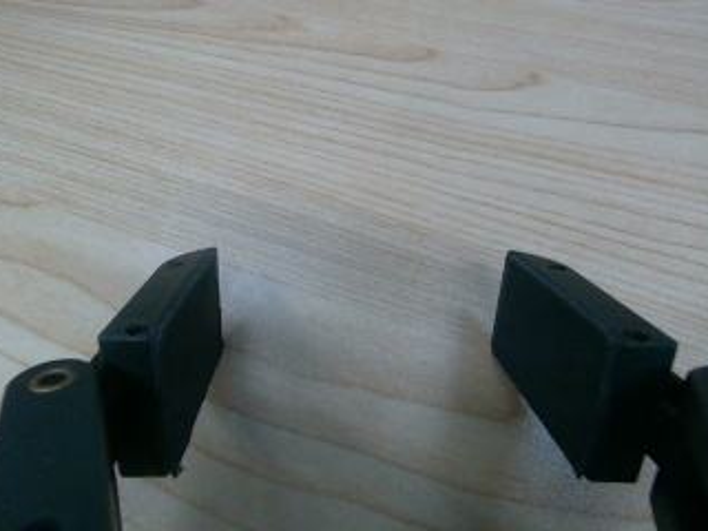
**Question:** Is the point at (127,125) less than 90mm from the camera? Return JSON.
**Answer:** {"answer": false}

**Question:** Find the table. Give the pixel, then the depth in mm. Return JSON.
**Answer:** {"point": [341, 133], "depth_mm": 143}

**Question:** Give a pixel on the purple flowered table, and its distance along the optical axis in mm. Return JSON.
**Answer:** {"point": null, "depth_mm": null}

